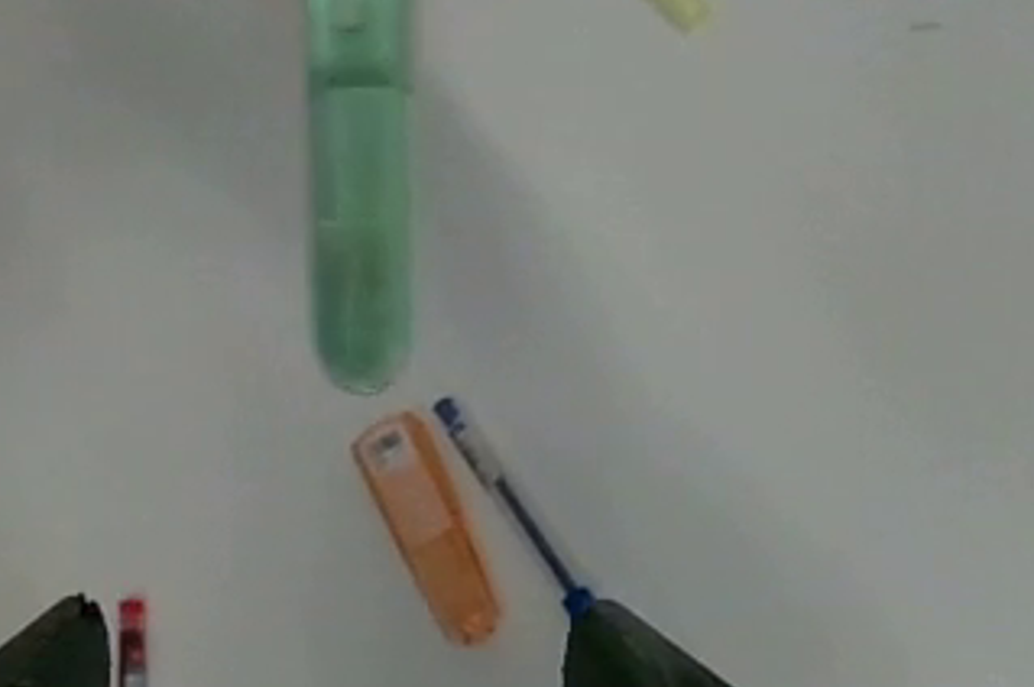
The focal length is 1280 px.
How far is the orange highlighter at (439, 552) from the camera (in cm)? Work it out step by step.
Physical size ≈ 8.6 cm
Endpoints: (382, 418), (478, 645)
Size in the image = √((478 − 382)² + (645 − 418)²) = 246 px
Depth = focal length × physical size ÷ size in the image = 1280 × 8.6 ÷ 246 = 44.7 cm
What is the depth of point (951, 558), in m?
0.377
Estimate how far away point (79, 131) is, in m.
0.557
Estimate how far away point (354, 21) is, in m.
0.141
